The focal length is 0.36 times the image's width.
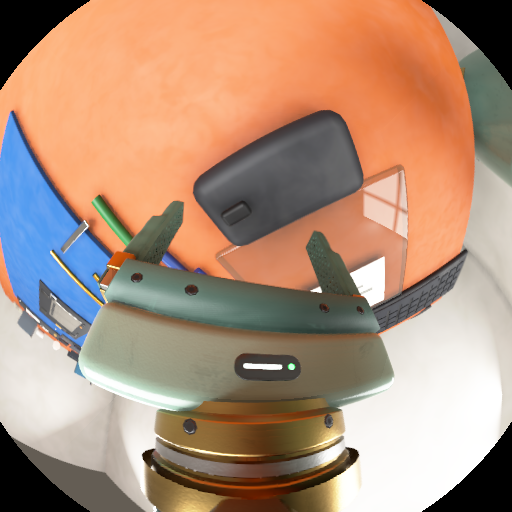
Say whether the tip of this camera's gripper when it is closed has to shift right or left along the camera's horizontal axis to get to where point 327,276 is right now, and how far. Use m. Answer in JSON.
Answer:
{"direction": "right", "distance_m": 0.056}

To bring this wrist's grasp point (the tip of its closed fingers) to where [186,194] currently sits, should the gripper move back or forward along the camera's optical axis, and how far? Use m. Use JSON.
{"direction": "forward", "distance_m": 0.055}

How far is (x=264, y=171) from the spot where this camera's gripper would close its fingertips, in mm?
54

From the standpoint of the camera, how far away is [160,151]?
6.61 inches

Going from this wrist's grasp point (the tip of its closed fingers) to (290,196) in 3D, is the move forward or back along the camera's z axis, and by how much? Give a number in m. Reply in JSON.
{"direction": "forward", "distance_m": 0.022}

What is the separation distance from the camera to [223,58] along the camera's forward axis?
4.18 inches

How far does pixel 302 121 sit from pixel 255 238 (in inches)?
5.26

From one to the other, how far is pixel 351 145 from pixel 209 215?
6.47 inches

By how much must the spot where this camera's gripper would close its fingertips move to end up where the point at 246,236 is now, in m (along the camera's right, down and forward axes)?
(-0.005, 0.004, 0.051)

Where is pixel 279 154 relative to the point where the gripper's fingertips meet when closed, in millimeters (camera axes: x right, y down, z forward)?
(27, -65, -4)

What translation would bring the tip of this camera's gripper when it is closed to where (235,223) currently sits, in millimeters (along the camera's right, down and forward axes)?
(-15, -7, 30)

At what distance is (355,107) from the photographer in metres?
0.138

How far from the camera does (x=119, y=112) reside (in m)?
0.126

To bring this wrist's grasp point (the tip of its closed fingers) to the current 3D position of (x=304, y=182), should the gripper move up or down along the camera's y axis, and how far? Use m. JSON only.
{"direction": "up", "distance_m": 0.045}

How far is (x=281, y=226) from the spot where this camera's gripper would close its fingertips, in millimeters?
61

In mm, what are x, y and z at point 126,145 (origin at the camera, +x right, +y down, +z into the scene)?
(-157, -134, 155)

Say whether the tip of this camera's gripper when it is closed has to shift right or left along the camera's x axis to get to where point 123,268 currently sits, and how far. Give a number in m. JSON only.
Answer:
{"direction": "left", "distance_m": 0.043}

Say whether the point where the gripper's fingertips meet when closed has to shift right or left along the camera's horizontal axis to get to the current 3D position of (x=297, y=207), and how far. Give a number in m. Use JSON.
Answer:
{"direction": "right", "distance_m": 0.048}

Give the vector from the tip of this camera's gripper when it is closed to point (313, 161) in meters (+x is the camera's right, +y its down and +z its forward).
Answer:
(0.059, -0.062, -0.001)

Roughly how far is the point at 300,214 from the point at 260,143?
0.084 m
